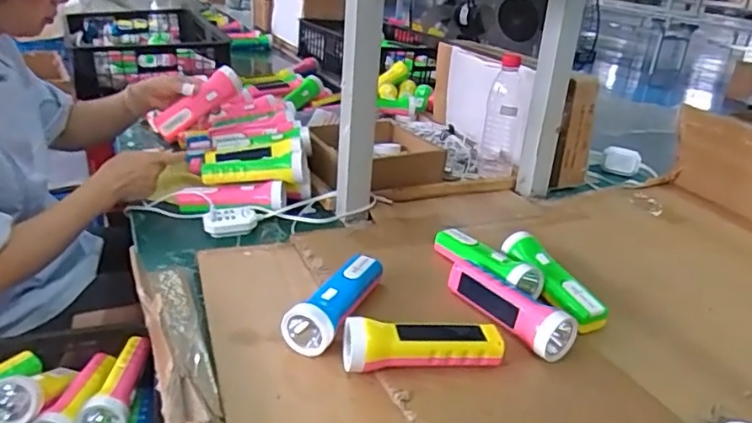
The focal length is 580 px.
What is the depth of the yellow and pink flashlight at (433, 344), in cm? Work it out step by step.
Opposite edges: (342, 344), (504, 344)
Real span: about 16.8 cm
Span in the image = 504 - 342 = 162 px
Depth = focal length * real span / span in the image = 580 * 16.8 / 162 = 60.1 cm
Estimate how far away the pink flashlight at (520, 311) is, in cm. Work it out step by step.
Opposite edges: (449, 273), (573, 345)
Real span: about 16.7 cm
Span in the image = sqrt((573 - 449)^2 + (345 - 273)^2) = 143 px
Depth = focal length * real span / span in the image = 580 * 16.7 / 143 = 67.7 cm
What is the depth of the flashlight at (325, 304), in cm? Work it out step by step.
Opposite edges: (367, 255), (293, 350)
Real span: about 13.9 cm
Span in the image = sqrt((367 - 293)^2 + (350 - 255)^2) = 120 px
Depth = focal length * real span / span in the image = 580 * 13.9 / 120 = 67.2 cm
